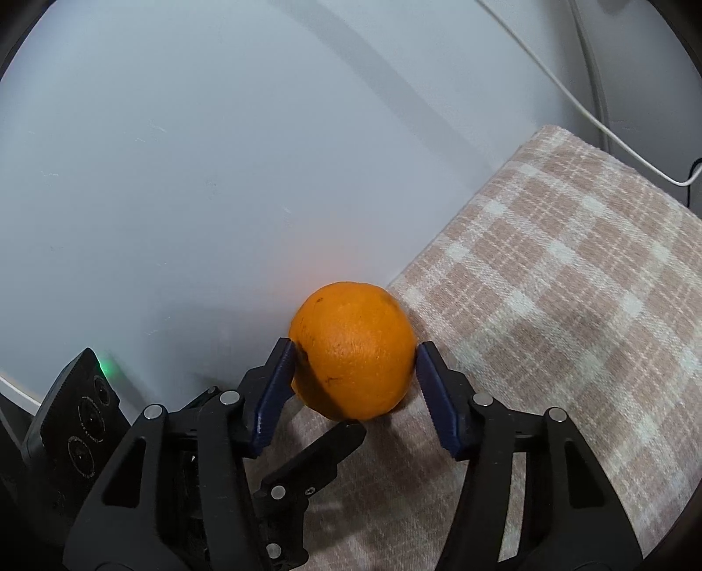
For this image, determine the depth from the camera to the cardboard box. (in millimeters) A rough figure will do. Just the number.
Cardboard box not found
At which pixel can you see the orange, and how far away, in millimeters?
353,349, 104 mm
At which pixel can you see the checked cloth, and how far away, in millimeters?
571,286, 82 mm
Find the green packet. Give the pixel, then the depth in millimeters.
Not in the image
